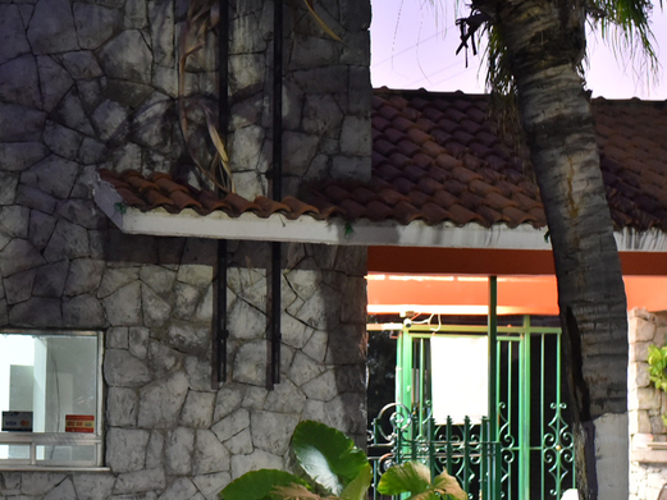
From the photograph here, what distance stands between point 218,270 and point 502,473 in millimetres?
7557

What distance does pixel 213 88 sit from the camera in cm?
1101

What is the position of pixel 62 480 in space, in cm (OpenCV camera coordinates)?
(-198, 168, 1025)

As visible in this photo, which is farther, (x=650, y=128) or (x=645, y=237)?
(x=650, y=128)

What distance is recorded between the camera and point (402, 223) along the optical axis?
1057 centimetres

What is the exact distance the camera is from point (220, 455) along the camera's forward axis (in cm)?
1063

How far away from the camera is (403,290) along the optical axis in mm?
14847

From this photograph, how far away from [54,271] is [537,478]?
1225cm

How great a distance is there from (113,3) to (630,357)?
766 cm

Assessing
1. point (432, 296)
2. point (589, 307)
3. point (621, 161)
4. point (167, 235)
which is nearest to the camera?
point (589, 307)

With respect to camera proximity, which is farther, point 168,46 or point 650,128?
point 650,128

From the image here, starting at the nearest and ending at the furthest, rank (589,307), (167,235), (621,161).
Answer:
1. (589,307)
2. (167,235)
3. (621,161)

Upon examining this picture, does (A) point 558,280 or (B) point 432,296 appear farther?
(B) point 432,296

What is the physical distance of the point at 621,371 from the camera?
787 centimetres

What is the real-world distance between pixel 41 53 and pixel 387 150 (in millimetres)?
3019

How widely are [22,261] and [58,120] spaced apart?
1098mm

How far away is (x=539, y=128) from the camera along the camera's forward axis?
26.4 ft

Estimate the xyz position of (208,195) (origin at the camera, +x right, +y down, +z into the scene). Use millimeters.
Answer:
(-913, -401, 10302)

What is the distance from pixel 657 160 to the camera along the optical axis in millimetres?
12725

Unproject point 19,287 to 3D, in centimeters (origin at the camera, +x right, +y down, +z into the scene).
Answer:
(-231, 27, 1034)

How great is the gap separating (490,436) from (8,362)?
4039 millimetres

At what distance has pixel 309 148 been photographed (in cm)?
1122

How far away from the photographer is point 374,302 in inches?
584
